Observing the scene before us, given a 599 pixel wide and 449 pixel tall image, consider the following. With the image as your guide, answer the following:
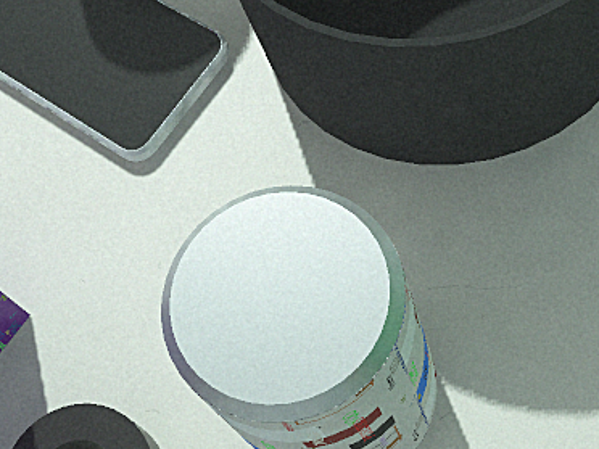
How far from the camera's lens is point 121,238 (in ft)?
1.61

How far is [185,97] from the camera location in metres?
0.50

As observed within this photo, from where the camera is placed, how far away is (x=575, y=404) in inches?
16.85

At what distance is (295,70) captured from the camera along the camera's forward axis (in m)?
0.45

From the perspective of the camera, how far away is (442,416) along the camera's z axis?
0.44 meters

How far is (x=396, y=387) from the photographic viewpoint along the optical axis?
1.188 ft

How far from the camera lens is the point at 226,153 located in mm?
497

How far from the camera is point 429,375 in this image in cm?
40.9

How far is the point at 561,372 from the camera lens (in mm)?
434
